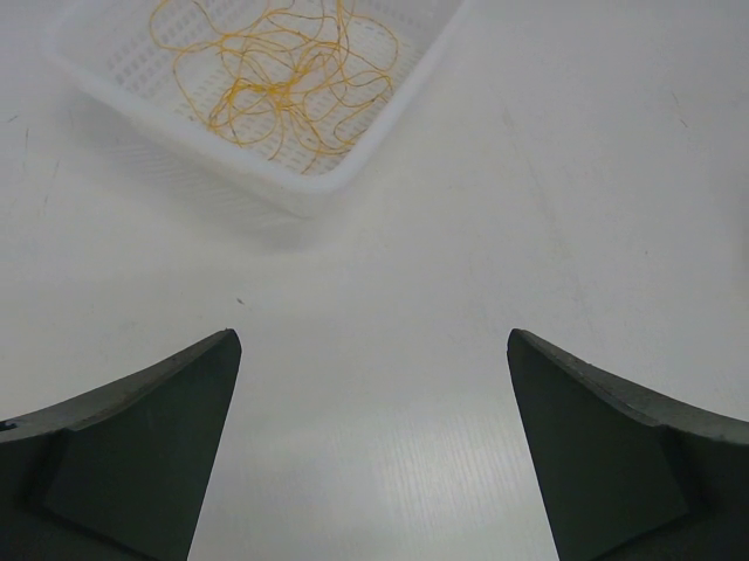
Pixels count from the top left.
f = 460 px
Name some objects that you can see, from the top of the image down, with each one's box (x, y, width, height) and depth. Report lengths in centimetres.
white plastic basket: [44, 0, 425, 216], 36.9 cm
yellow string: [149, 0, 251, 173], 47.0 cm

